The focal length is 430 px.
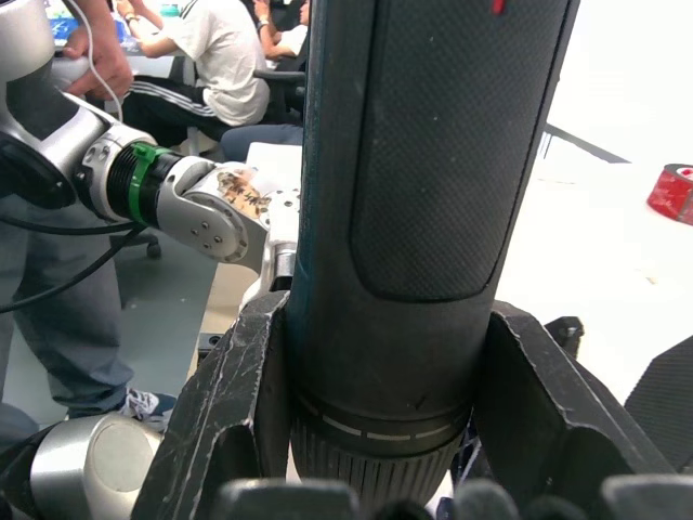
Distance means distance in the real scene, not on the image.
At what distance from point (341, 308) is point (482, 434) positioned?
0.142ft

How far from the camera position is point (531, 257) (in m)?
0.43

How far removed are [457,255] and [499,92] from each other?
0.073ft

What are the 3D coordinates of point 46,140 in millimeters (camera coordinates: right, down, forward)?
(-200, -79, 281)

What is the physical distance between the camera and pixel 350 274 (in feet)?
0.21

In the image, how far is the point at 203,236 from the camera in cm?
28.8

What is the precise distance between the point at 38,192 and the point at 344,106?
12.47 inches

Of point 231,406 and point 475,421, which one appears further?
point 475,421

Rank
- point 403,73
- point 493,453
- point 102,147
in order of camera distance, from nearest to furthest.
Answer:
point 403,73 → point 493,453 → point 102,147

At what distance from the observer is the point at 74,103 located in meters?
0.30

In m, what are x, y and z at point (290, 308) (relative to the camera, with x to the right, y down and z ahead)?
(-0.010, 0.009, 0.076)

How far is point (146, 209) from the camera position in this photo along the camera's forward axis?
0.29 metres

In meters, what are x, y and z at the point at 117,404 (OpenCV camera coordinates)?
(-0.523, 0.333, 0.966)

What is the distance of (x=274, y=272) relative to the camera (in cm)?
22.7

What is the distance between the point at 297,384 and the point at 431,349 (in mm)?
26

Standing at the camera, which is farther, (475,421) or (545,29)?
(475,421)

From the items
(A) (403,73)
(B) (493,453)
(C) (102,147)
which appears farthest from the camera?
(C) (102,147)

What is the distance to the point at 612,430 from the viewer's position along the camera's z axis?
0.06 metres

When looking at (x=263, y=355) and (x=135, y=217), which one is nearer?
(x=263, y=355)

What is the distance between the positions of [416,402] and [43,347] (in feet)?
3.11

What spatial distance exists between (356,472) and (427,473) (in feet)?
0.05

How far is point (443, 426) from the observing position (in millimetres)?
77

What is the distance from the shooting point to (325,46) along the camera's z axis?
5.6 cm
